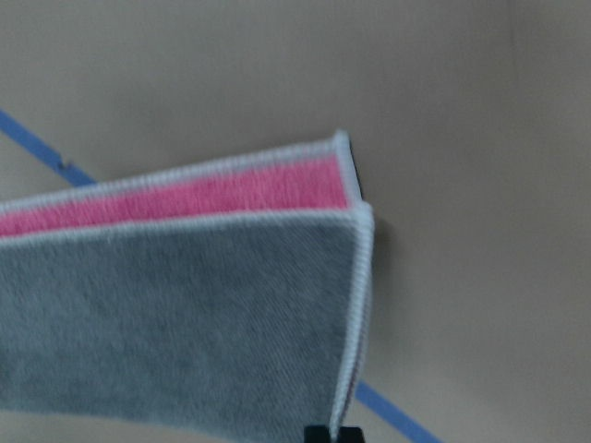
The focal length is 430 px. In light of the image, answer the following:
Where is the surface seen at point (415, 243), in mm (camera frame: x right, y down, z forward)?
(50, 10, 180)

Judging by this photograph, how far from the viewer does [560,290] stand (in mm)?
171

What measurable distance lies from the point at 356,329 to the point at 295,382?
38 mm

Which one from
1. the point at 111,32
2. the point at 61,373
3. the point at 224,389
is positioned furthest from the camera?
the point at 61,373

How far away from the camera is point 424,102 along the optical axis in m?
0.165

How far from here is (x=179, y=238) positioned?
199mm

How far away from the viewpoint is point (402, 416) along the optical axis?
203 millimetres

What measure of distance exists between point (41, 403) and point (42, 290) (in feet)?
0.262

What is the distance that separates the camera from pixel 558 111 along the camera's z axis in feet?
0.510

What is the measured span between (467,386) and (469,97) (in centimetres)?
12.6

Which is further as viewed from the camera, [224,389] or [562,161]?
[224,389]

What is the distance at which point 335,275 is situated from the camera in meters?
0.184

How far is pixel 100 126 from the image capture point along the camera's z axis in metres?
0.199

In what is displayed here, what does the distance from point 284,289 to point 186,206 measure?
0.193ft

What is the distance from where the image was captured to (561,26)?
0.148 meters

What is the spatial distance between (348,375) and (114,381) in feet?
0.426

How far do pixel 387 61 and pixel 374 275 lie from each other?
89 millimetres

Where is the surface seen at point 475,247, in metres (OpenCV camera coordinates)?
(0.074, 0.011, 0.175)

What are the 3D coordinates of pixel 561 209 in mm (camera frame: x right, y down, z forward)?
(103, -4, 164)

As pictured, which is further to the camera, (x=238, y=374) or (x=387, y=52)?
(x=238, y=374)

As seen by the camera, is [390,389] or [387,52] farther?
[390,389]

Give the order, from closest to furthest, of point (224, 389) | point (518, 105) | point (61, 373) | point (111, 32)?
1. point (518, 105)
2. point (111, 32)
3. point (224, 389)
4. point (61, 373)

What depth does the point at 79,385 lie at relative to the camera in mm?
237
